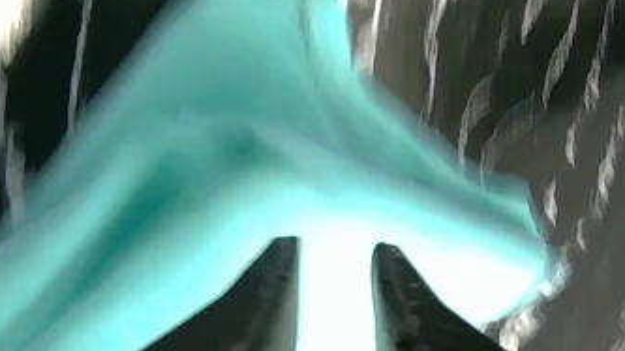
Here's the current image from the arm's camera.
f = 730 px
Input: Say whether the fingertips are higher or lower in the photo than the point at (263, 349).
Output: Higher.
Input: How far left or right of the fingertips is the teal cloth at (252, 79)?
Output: 0.028m left.
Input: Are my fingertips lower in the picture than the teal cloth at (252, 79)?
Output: Yes.
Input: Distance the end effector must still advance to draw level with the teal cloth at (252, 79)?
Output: ~0.090m.
